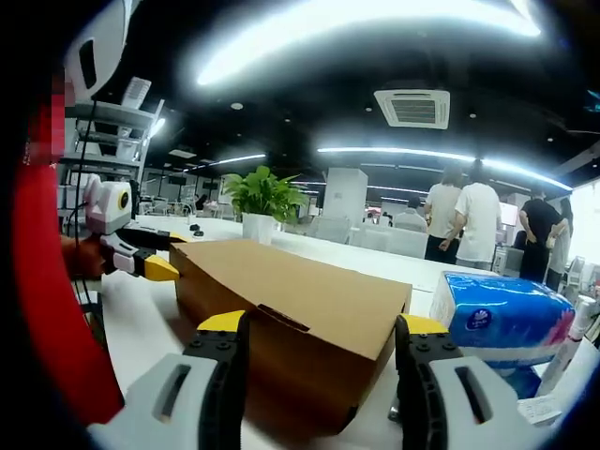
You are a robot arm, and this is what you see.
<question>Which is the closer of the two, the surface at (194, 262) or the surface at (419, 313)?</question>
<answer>The surface at (194, 262)</answer>
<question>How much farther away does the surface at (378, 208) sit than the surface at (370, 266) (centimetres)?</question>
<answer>About 458.8 centimetres</answer>
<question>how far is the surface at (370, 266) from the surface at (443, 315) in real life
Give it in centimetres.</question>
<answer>About 60.4 centimetres</answer>
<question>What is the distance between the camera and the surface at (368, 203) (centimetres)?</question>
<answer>About 541.6 centimetres</answer>
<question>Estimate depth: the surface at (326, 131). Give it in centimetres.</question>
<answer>About 343.1 centimetres</answer>
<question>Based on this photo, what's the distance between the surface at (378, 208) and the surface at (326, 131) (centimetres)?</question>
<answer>About 273.0 centimetres</answer>
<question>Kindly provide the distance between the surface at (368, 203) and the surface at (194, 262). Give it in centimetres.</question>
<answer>About 554.2 centimetres</answer>
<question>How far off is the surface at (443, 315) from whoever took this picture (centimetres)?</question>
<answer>About 11.0 centimetres</answer>
